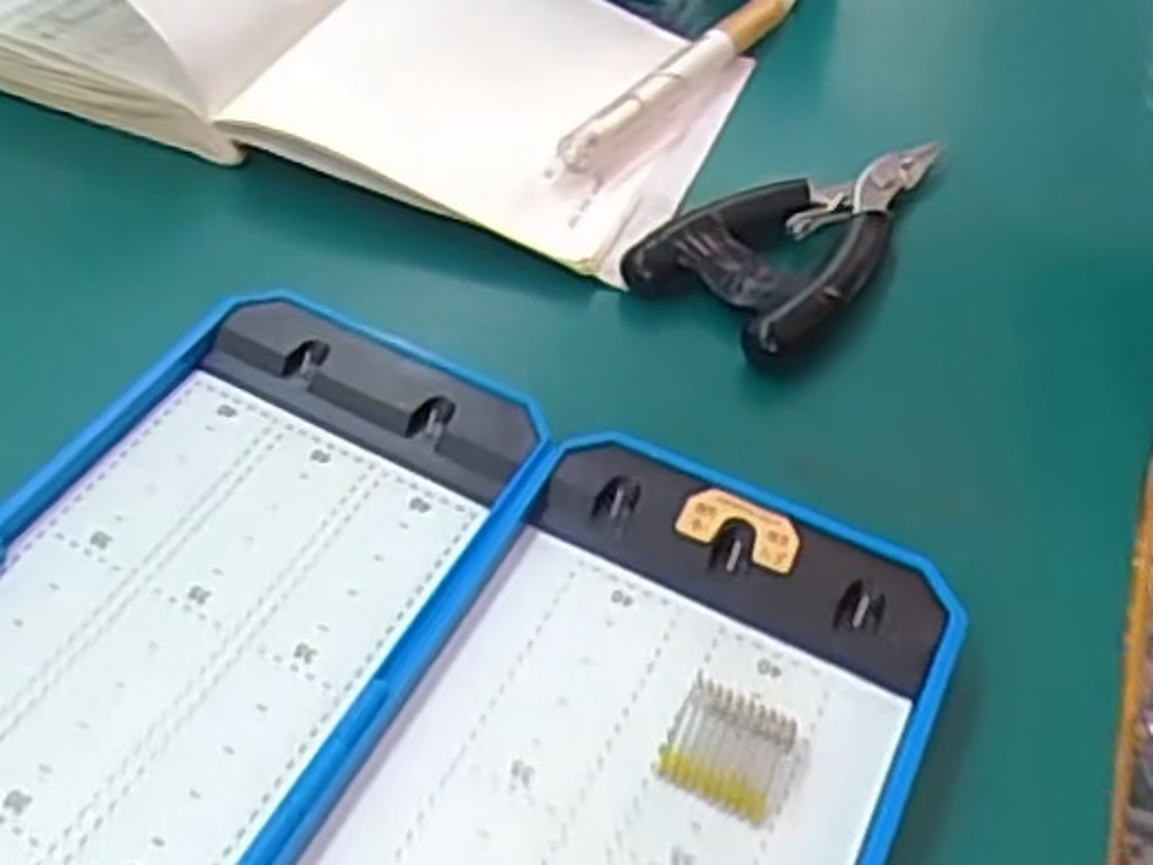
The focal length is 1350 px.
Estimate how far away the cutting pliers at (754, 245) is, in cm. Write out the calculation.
Opposite edges: (619, 263), (940, 156)
Physical span across the view ≈ 8.9 cm
Span in pixels = √((940 − 619)² + (263 − 156)²) = 338 px
Depth = focal length × physical span / span in pixels = 1350 × 8.9 / 338 = 35.5 cm
